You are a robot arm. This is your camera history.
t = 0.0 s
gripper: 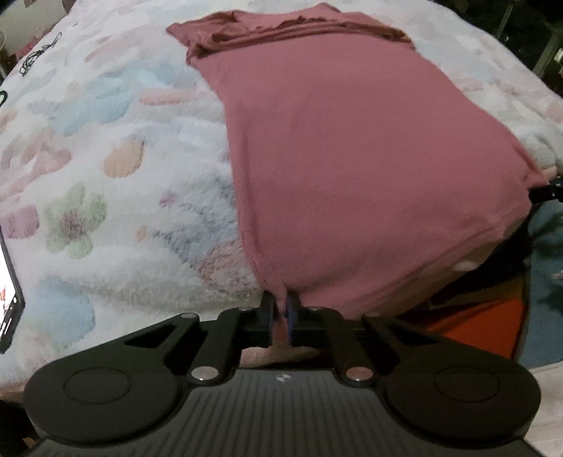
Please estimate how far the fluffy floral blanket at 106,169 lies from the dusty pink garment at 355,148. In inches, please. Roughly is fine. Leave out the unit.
8
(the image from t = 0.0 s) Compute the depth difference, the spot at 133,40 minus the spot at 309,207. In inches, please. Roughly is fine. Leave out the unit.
5
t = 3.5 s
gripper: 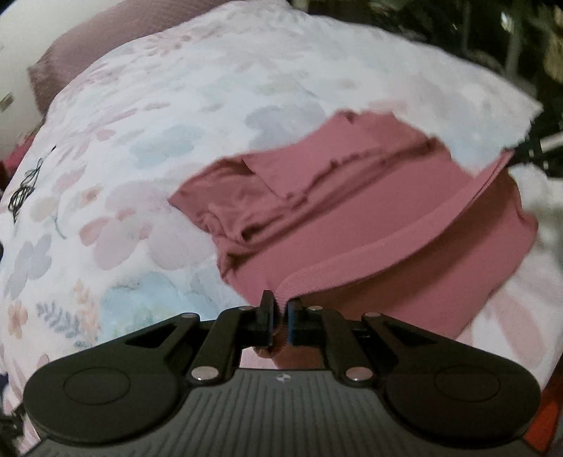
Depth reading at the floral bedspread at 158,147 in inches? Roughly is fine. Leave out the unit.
18
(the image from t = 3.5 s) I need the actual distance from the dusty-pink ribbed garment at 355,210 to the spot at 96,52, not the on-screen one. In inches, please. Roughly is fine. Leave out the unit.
77
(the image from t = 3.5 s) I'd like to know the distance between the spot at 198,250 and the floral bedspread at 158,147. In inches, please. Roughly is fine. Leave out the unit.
12
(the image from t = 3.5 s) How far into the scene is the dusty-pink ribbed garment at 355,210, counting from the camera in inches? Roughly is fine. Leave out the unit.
12
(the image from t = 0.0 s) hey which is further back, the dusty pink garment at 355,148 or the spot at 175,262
dusty pink garment at 355,148
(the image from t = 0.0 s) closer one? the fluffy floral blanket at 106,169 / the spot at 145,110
fluffy floral blanket at 106,169
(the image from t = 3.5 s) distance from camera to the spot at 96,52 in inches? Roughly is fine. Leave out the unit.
43
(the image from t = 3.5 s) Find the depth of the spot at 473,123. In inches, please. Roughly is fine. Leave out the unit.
16
